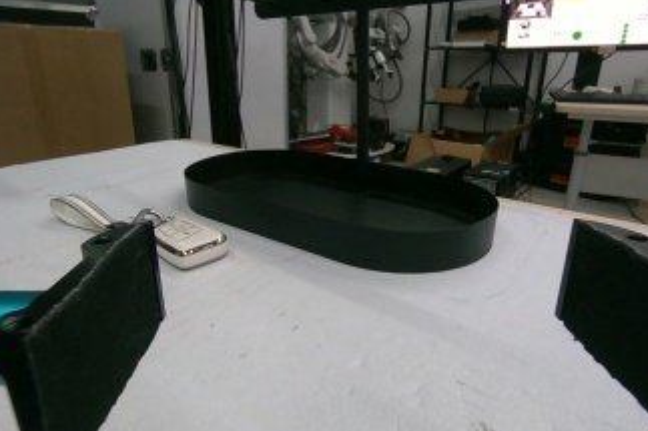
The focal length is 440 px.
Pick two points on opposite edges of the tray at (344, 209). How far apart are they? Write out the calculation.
Real span ≈ 25.5 cm
Edge pixels: (185, 181), (491, 235)
Span in pixels = √((491 - 185)² + (235 - 181)²) = 311 px
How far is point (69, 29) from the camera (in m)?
1.868
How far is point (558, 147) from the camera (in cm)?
275.3
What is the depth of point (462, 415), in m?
0.172
